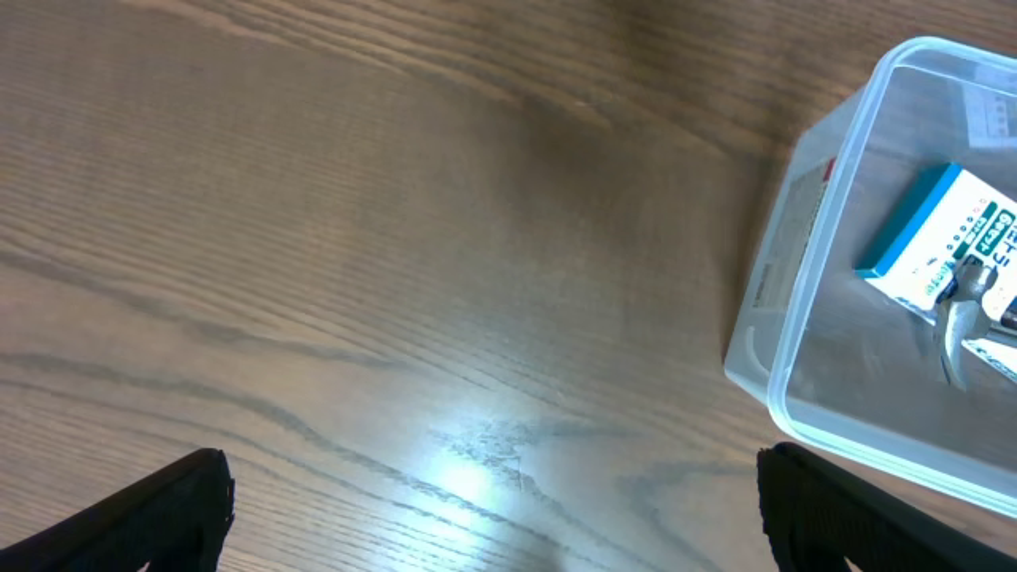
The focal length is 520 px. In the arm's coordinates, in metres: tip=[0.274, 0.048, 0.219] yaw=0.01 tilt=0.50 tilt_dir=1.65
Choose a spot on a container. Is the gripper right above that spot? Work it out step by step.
Container: at (831, 358)
Spot straight below the gripper: (525, 356)
Error right in the picture ~ 0.189 m
Error up in the picture ~ 0.000 m
Picture right, in the arm's axes = (cos(yaw), sin(yaw)) = (cos(0.01), sin(0.01)) = (1.000, 0.010)
Picture up, in the arm's axes = (-sin(yaw), cos(yaw)) = (-0.010, 1.000)
Move = error right * picture right + error up * picture up = 0.189 * (1.000, 0.010) + 0.000 * (-0.010, 1.000) = (0.189, 0.002) m
Goal = tip + move = (0.274, 0.048) + (0.189, 0.002) = (0.463, 0.050) m
Distance to move = sqrt(0.189**2 + 0.002**2) = 0.189 m
Lined up (within 0.02 m)? 0.189 >= 0.02, so no
